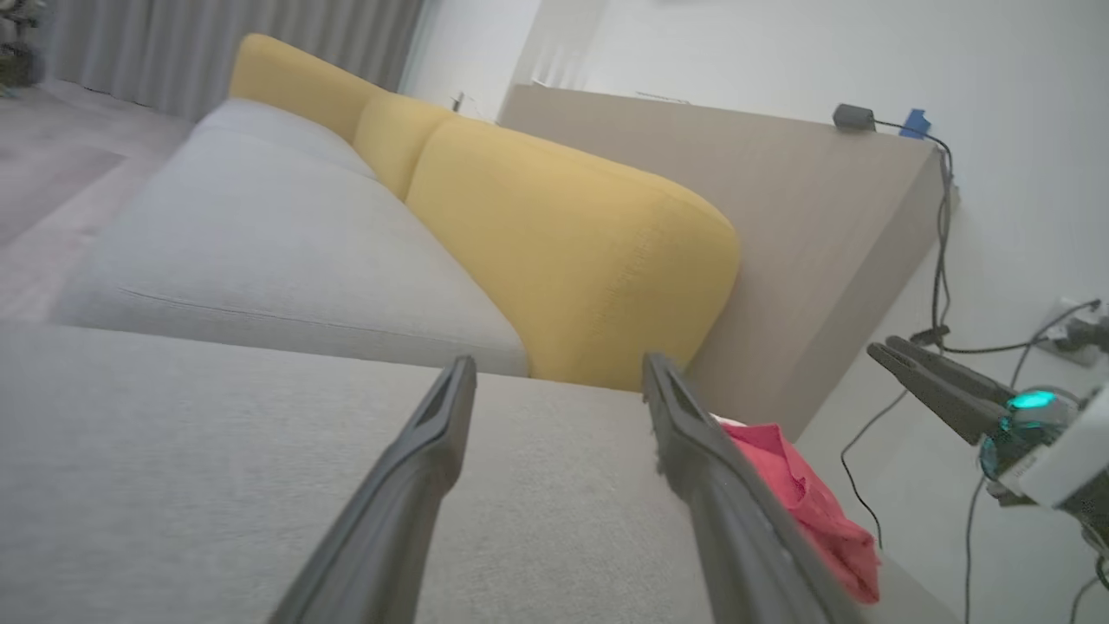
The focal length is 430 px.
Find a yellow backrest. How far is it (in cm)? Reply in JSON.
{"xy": [594, 248], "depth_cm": 69.3}
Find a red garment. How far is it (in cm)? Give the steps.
Pixel: (841, 540)
Edge pixels: (752, 426), (877, 585)
Apparent size = √((877 − 752)² + (585 − 426)²) = 202 px
Real size ≈ 15.9 cm
Distance = focal length × real size ÷ apparent size = 430 × 15.9 ÷ 202 = 33.8 cm
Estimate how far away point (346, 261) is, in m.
0.603
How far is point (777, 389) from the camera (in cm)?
74.4
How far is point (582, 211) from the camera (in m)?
0.737
